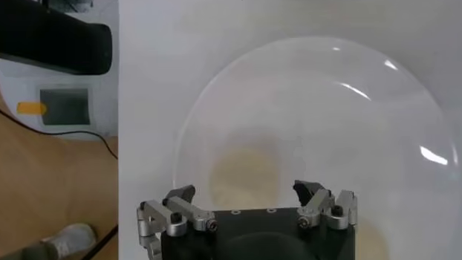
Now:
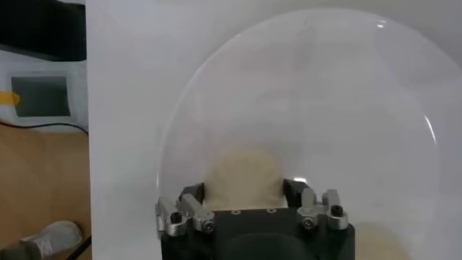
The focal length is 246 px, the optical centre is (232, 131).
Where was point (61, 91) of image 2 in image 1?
[82, 102]
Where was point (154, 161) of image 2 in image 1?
[170, 161]
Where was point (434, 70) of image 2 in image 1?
[406, 86]
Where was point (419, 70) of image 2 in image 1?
[393, 86]
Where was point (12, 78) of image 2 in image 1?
[41, 90]
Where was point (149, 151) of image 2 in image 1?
[166, 153]
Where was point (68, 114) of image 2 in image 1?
[88, 123]
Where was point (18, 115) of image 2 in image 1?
[45, 123]
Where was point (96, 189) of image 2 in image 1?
[122, 183]
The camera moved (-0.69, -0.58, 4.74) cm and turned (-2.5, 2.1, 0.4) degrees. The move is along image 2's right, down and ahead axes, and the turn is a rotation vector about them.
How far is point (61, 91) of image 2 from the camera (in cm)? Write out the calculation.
In image 1: (82, 102)
Lens distortion: small
Without the rotation = (82, 102) rotated by (2.5, -2.1, -0.4) degrees = (68, 91)
Parallax in x = 68 - 61 = 7 px, too small to triangulate
Depth ≈ 71.3 cm
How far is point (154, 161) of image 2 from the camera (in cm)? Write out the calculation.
In image 1: (170, 161)
Lens distortion: small
Without the rotation = (170, 161) rotated by (2.5, -2.1, -0.4) degrees = (161, 151)
Parallax in y = 151 - 161 = -10 px
Pixels from centre = 151 - 131 = 20 px
Depth = (focal length * move down - pixels from centre * move ahead) / parallax = (246 * (-0.58) - 20 * 4.74) / (-10) = (-142.68 - 94.8) / (-10) = -237.48 / (-10) = 23.7 cm
